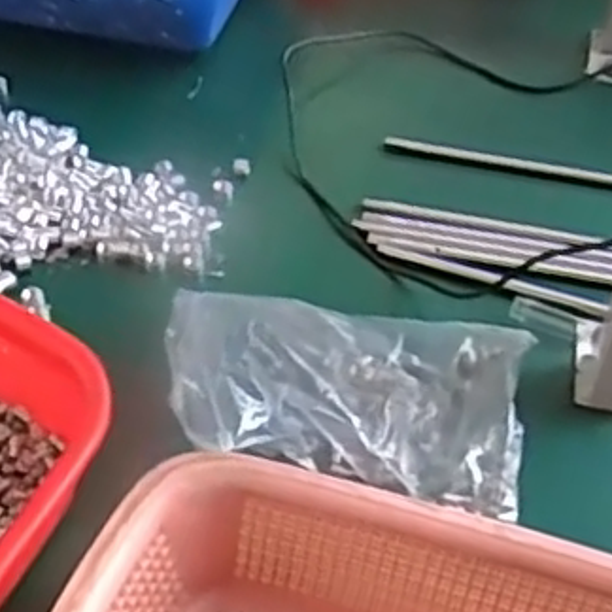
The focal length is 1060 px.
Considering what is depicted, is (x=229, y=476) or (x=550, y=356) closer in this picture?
(x=229, y=476)

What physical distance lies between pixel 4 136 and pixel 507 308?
0.35 meters

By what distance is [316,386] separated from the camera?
519 millimetres

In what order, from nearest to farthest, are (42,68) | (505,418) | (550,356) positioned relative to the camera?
(505,418) → (550,356) → (42,68)

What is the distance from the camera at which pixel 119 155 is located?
2.273ft

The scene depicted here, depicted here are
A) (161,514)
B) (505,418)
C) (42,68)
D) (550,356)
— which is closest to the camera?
(161,514)

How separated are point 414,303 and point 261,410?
15.5cm

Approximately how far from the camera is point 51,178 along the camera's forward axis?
66.6cm

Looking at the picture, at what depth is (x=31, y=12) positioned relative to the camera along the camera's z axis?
30.59 inches

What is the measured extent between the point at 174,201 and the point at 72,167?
7.5 cm

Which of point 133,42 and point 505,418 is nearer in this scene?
point 505,418

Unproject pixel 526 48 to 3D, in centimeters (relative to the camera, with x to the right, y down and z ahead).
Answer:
(16.5, -19.4, 80.5)

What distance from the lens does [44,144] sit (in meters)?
0.69

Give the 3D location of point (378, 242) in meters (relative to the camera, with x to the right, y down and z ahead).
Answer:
(0.044, -0.038, 0.647)

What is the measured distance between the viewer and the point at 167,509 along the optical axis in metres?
0.43

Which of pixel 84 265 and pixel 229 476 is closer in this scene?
pixel 229 476

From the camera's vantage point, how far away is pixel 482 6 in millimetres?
853

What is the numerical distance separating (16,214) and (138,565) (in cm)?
29.1

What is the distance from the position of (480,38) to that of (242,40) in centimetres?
18.1

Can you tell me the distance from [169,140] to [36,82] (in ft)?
0.41

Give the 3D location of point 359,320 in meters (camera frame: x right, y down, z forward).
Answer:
(0.030, 0.008, 0.609)

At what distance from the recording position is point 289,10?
0.83 metres

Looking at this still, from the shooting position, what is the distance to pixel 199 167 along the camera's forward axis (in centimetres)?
68.4
